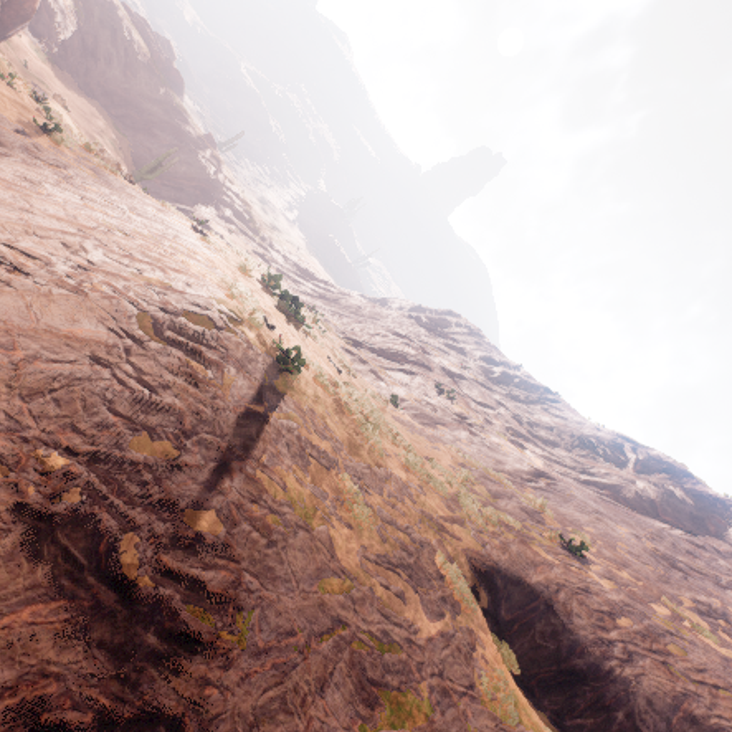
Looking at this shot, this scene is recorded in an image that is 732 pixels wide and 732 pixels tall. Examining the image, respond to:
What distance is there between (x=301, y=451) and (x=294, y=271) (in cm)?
4666

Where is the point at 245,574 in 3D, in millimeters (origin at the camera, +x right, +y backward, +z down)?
(-1356, -5842, 2274)

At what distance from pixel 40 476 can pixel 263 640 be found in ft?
9.12

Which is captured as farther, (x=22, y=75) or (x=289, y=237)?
(x=289, y=237)

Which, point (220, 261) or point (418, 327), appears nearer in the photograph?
point (220, 261)

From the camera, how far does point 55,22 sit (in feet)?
141

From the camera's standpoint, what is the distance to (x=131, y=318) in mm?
6831

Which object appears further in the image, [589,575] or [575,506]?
[575,506]

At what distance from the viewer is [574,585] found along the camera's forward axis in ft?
39.4

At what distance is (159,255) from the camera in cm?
873

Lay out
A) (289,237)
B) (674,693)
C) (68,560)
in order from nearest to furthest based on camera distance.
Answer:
(68,560) < (674,693) < (289,237)

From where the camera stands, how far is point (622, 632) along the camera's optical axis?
11.3 meters

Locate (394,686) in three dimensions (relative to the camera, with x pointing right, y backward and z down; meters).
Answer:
(0.29, -6.60, 3.81)

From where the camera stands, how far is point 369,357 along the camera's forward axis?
28959 millimetres

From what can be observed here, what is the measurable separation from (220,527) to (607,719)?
25.7 feet

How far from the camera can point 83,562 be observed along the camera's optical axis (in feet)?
15.4

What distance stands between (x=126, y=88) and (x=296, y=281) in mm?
27504

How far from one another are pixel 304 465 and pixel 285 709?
3.31 meters

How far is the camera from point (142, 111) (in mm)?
52249

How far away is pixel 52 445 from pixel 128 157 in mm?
50032

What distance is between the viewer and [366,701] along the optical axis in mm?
6119

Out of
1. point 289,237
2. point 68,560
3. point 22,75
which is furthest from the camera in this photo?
point 289,237

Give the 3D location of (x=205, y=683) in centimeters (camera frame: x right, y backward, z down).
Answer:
(-148, -486, 288)
